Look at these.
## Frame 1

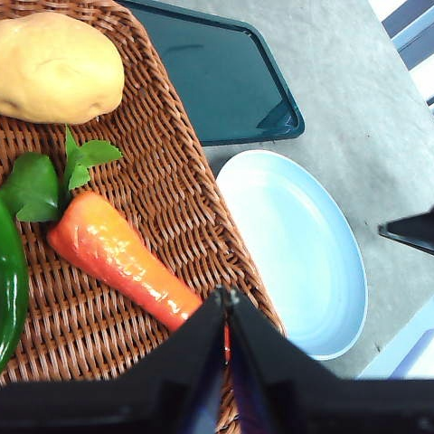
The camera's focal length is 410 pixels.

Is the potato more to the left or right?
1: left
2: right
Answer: 1: left
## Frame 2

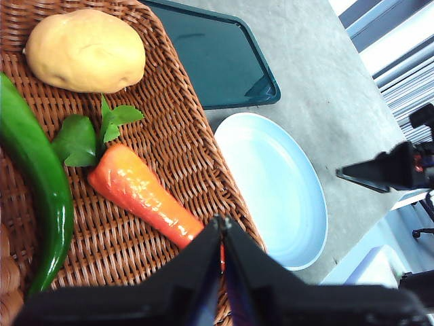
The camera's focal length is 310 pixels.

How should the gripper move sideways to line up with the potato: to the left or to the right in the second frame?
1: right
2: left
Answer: 2: left
